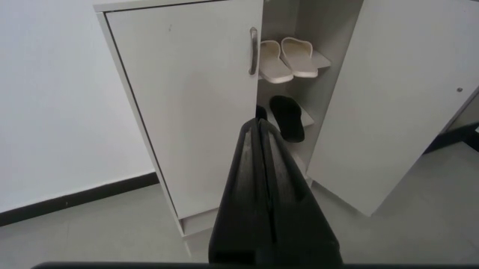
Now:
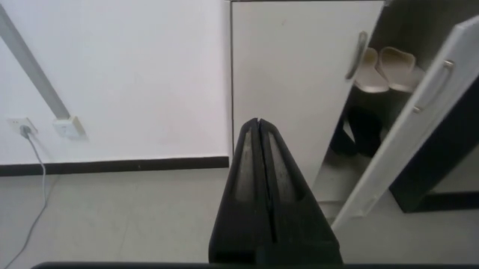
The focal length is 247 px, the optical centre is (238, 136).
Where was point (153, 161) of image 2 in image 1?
[81, 194]
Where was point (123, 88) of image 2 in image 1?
[19, 121]
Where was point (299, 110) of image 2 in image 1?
[213, 112]
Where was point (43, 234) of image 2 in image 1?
out of view
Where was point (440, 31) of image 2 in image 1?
[327, 17]
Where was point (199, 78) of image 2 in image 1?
[109, 95]
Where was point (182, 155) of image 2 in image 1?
[113, 179]
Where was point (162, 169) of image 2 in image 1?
[94, 200]
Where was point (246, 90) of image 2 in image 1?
[150, 103]
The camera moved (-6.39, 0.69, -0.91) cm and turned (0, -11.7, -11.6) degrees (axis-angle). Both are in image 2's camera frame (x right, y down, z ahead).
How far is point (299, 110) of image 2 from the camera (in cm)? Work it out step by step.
In image 1: (213, 112)
Lens distortion: small
With the camera's turn undone = (213, 112) rotated by (0, 11.7, 11.6) degrees = (269, 113)
Shift in x = 269 - 299 = -30 px
Pixels from centre = 269 - 238 = 31 px
Depth = (focal length * move right - pixels from centre * move ahead) / shift = (247 * (-6.39) - 31 * (-0.91)) / (-30) = (-1578.33 - (-28.21)) / (-30) = -1550.12 / (-30) = 51.7 cm
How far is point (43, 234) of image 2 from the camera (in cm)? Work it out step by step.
In image 1: out of view, so can't triangulate
Estimated depth ~ 85.5 cm
